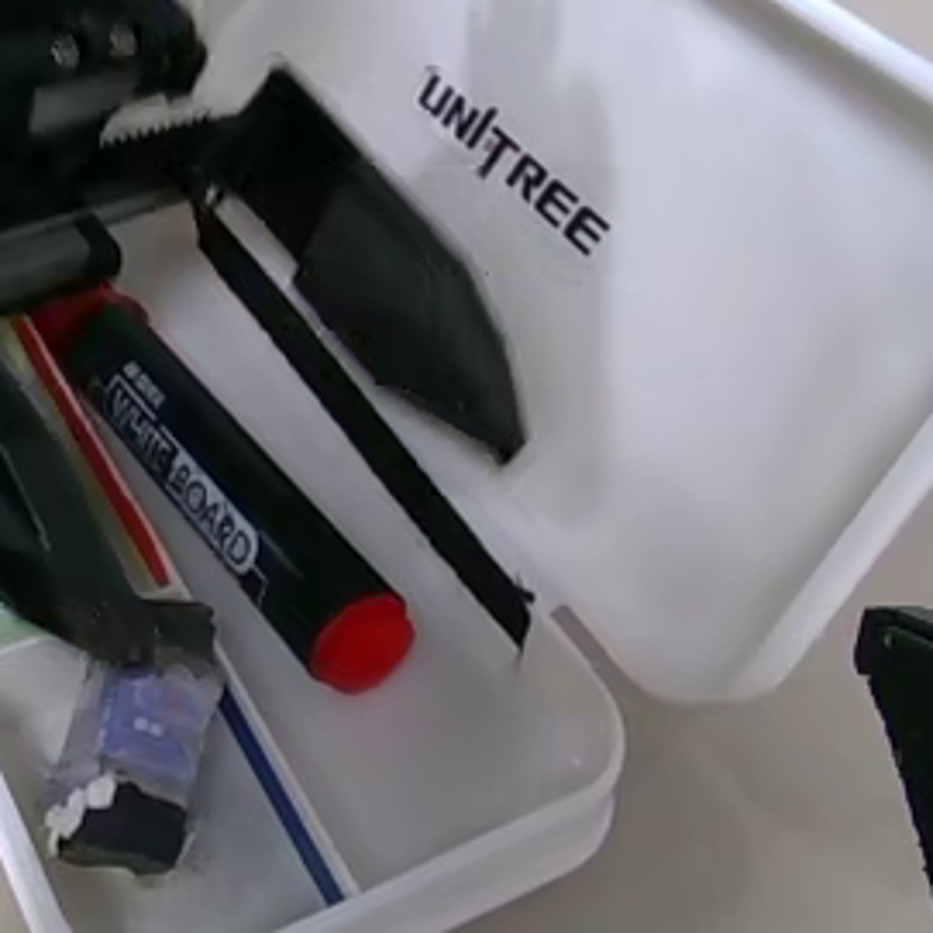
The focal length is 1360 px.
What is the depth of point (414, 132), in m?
0.23
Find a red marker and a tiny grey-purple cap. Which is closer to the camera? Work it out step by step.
Red marker: at (222, 511), depth ≈ 21.7 cm
Tiny grey-purple cap: at (132, 762), depth ≈ 18.2 cm
Comparison: 18.2 < 21.7
Closer: tiny grey-purple cap
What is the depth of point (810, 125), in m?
0.16
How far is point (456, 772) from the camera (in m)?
0.20
